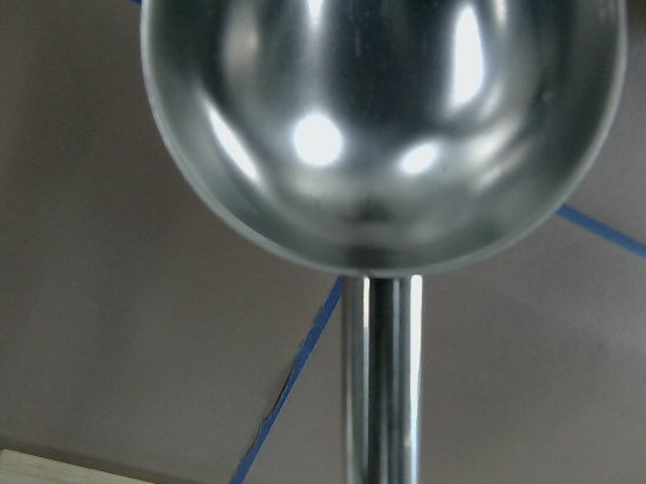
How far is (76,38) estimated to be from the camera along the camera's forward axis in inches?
12.66

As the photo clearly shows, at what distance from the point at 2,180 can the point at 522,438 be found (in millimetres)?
467

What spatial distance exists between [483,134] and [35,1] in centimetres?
29.5

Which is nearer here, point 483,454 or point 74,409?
point 74,409

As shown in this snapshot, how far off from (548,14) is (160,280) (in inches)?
12.35

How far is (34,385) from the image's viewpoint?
39.1cm

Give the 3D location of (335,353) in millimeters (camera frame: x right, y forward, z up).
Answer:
(10, 426, -89)

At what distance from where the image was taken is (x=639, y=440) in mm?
518

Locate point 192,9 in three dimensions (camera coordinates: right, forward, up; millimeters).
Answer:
(-31, 130, 56)

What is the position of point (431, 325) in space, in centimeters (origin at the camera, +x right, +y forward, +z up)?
(8.8, 43.2, -6.8)

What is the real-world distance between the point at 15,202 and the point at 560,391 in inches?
18.10

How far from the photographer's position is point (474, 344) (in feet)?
1.462

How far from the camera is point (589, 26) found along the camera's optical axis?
129mm

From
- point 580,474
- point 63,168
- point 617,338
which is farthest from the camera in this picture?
point 580,474

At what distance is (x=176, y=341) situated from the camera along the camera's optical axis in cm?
39.9

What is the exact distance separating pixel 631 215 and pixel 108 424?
0.443 m

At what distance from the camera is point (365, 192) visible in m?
0.130

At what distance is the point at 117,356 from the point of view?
395mm

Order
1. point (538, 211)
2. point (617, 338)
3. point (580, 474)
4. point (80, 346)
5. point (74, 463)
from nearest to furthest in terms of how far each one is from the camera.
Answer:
point (538, 211) < point (80, 346) < point (74, 463) < point (617, 338) < point (580, 474)

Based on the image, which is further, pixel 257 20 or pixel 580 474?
pixel 580 474

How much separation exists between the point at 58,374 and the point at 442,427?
1.029 ft

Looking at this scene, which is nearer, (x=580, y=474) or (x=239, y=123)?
(x=239, y=123)

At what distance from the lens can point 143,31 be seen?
128 millimetres
